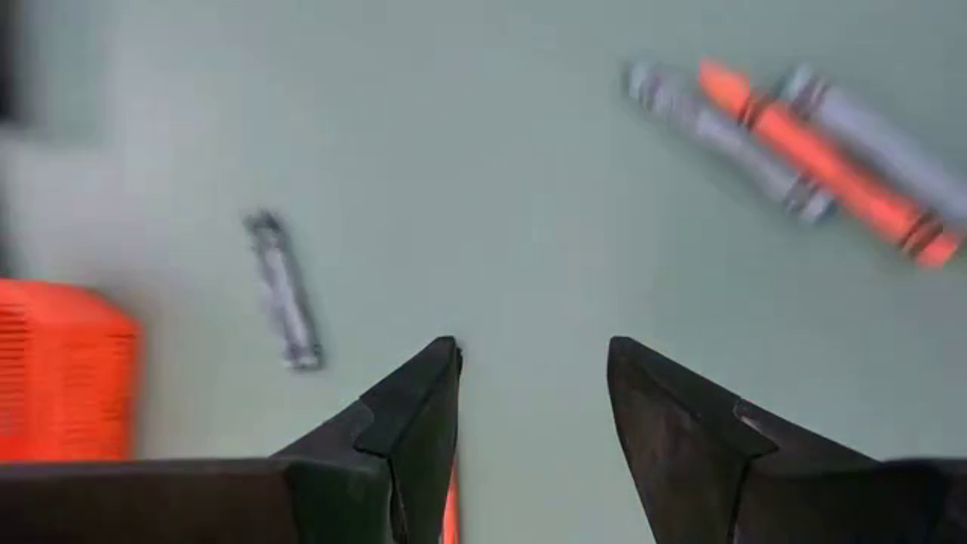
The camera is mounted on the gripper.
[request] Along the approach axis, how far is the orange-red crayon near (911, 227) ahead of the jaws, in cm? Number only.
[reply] 4.3
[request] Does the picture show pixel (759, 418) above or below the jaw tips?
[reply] below
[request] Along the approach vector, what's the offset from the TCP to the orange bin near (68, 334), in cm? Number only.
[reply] 18.1
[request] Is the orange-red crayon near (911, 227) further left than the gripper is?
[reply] no
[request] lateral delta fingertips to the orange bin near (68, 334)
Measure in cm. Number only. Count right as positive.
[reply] -27.9
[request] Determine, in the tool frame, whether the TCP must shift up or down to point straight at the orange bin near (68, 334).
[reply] down
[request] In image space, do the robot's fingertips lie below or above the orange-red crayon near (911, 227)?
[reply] below
